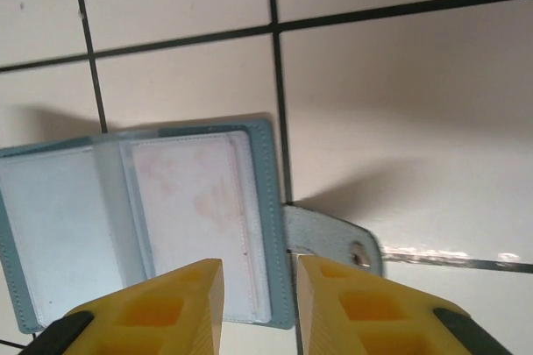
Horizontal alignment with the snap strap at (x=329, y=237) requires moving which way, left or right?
Right
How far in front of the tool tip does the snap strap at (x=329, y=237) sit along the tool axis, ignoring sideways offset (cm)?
4.9 centimetres
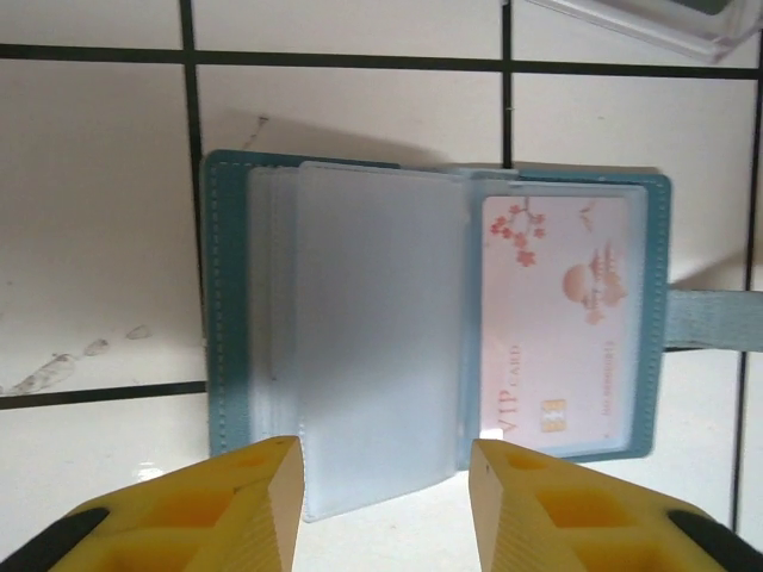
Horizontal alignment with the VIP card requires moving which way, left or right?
Right
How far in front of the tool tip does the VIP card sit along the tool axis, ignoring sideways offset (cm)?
7.0 centimetres
